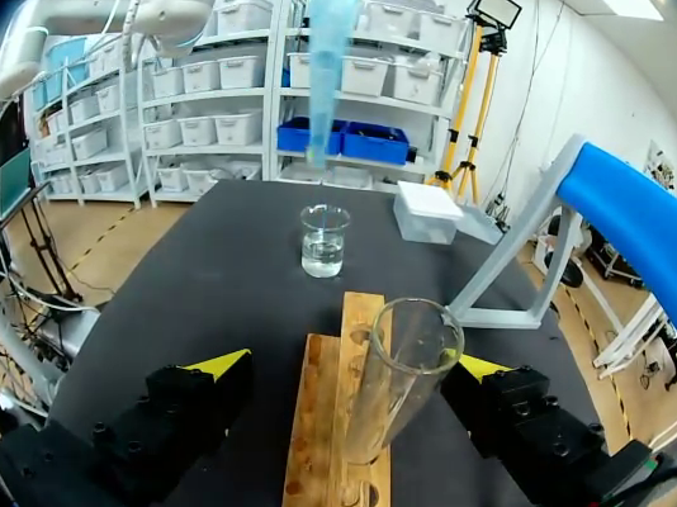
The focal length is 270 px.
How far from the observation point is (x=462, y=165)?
1700 millimetres

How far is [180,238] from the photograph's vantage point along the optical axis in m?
0.415

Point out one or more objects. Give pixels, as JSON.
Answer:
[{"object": "test tube", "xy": [397, 383]}]

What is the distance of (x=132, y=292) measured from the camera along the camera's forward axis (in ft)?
0.993

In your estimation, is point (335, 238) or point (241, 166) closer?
point (335, 238)

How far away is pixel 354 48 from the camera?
1.580 meters

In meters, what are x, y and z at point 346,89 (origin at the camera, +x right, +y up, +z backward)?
(0.039, 0.982, -1.386)

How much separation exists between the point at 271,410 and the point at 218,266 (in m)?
0.230

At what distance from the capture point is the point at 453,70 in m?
1.469

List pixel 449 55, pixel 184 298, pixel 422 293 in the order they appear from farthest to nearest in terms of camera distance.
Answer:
pixel 449 55 > pixel 422 293 > pixel 184 298

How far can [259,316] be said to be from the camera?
30.7 cm

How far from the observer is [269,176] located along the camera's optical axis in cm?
182.0

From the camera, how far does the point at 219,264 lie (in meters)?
0.374

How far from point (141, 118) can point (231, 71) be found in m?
0.889

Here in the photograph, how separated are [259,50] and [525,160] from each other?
8.343 ft

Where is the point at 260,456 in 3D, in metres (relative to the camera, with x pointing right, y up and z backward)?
(-0.070, -0.175, -0.176)

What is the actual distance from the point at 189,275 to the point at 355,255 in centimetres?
25.7
